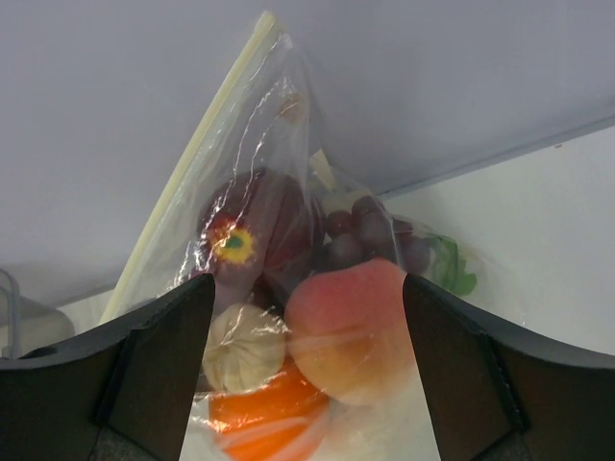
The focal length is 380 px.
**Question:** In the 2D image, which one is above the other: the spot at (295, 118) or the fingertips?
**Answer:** the spot at (295, 118)

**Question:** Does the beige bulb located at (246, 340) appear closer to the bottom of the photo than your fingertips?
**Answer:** yes

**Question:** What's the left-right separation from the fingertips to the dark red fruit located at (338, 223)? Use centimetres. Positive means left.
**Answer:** -1.9

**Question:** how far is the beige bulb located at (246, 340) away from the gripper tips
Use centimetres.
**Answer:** 5.5

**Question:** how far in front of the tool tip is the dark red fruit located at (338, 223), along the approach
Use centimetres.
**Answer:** 7.4

